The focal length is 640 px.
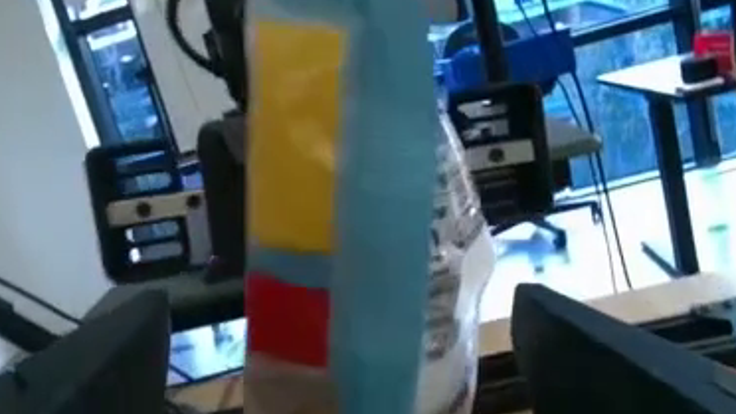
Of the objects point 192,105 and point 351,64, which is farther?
point 192,105

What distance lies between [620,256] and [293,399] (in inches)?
119.73

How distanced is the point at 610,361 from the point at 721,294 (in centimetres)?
66.8

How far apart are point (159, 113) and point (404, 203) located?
334.3cm

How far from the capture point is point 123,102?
3.35 meters

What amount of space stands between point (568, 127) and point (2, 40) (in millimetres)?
3106

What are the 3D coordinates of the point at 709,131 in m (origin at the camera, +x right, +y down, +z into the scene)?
(1.790, -0.400, 3.625)

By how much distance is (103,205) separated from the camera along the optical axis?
0.25m

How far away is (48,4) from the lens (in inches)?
125.13

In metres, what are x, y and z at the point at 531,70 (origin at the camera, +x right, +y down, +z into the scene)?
(0.751, -0.641, 3.108)

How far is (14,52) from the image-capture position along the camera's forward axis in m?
3.09

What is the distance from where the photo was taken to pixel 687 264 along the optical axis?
2.66 m

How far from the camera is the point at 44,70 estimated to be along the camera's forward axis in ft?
10.31

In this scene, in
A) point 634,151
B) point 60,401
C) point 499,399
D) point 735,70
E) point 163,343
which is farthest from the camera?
point 634,151

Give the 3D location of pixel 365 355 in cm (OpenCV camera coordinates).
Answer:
(-0.1, 2.3, 9.9)

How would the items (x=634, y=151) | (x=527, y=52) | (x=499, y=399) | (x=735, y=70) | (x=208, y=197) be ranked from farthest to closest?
1. (x=634, y=151)
2. (x=527, y=52)
3. (x=735, y=70)
4. (x=499, y=399)
5. (x=208, y=197)

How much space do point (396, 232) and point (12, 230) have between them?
368.0cm

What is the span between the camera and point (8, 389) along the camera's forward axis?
0.06m

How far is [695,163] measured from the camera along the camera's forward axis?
3.70 meters

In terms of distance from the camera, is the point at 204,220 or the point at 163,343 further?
the point at 204,220

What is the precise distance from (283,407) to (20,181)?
361.3 centimetres

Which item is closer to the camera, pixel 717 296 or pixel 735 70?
pixel 717 296

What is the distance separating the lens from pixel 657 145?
256.1 centimetres
